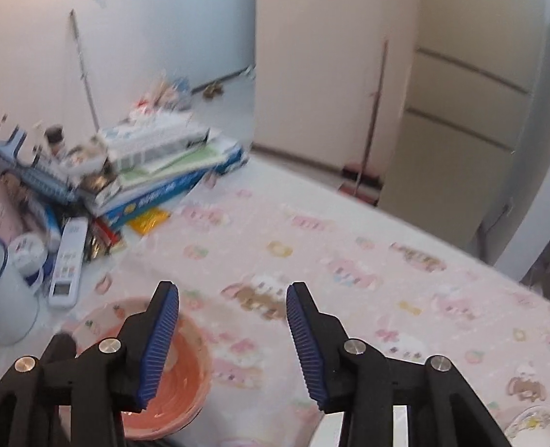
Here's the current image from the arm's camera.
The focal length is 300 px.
the remote at column 68, row 258 distance from viewpoint (inches) ... 12.9
the remote at column 68, row 258 to the pink tablecloth at column 354, row 273 dist (inches) ... 15.3
camera range to the pink tablecloth at column 354, row 273 (inches) ... 15.6
